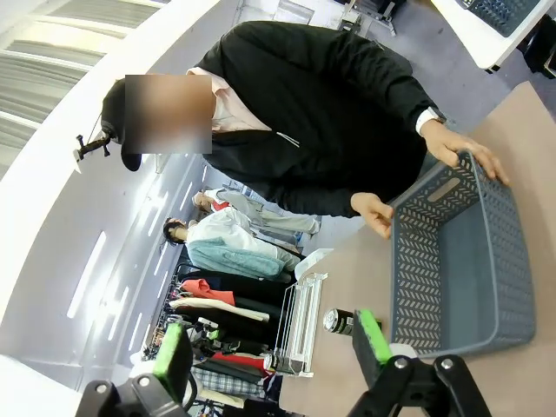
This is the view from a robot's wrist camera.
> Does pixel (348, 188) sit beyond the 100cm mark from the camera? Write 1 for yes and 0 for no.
0
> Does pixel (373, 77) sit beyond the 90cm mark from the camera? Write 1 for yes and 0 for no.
0
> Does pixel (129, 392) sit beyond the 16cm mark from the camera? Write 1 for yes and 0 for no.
0
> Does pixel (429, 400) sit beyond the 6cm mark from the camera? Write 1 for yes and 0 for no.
1
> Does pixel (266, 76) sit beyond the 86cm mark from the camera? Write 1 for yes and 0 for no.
0
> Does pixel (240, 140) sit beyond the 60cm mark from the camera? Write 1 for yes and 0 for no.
1
